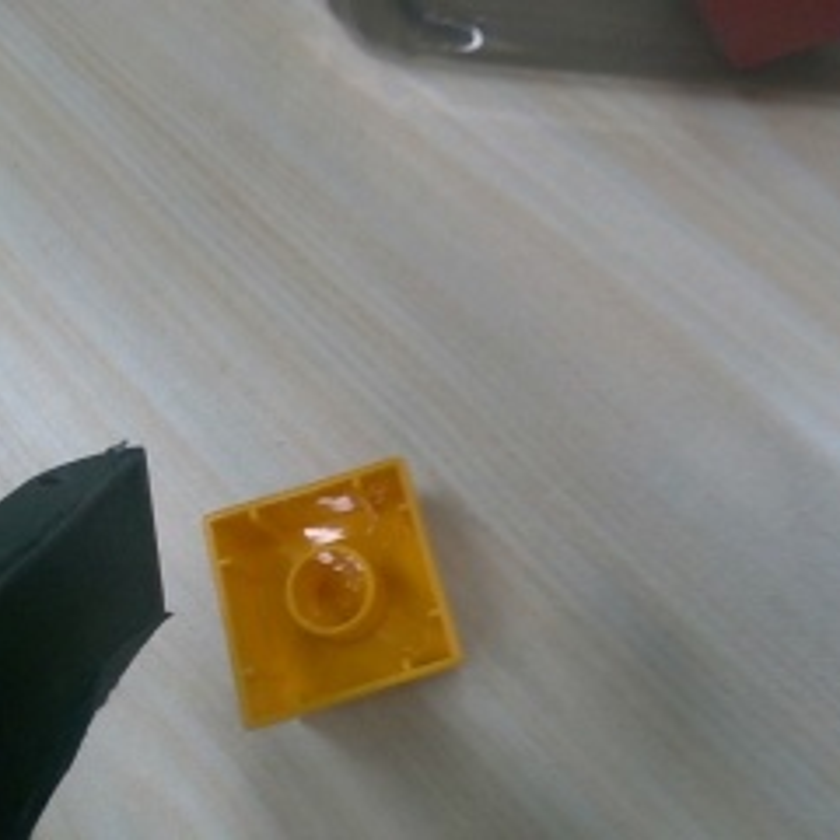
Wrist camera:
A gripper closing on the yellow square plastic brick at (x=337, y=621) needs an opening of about 3.3 cm.
